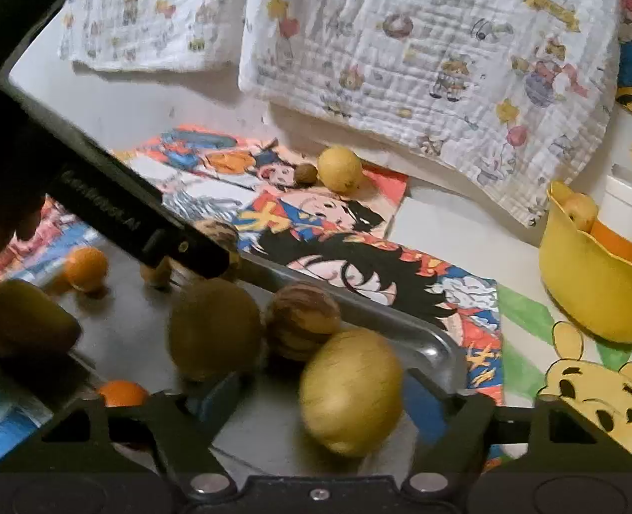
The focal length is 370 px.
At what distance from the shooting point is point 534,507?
39 mm

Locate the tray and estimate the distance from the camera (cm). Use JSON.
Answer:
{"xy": [436, 356], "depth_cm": 24.7}

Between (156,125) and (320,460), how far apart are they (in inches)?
24.82

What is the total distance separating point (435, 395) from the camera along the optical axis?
101mm

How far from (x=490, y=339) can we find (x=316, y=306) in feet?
0.496

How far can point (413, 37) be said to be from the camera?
14.93 inches

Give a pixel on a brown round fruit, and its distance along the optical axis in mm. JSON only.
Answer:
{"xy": [214, 326], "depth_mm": 188}

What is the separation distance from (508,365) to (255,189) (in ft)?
1.083

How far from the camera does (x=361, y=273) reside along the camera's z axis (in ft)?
1.059

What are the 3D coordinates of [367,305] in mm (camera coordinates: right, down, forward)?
(38, 35, 271)

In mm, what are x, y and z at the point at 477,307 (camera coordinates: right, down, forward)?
(144, 43, 309)

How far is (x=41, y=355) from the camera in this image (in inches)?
6.72

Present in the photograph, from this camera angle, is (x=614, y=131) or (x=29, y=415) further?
(x=614, y=131)

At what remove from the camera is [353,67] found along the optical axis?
1.374ft

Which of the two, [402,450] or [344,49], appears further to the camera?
[344,49]

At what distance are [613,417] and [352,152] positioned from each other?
16.05 inches

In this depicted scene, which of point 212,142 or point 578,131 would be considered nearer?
point 578,131

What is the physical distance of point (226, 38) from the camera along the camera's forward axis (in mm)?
463

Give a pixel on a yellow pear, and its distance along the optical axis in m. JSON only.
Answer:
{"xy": [351, 391], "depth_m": 0.154}

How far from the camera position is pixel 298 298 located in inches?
8.36

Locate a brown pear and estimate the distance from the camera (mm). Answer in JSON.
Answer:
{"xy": [24, 319], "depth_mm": 161}
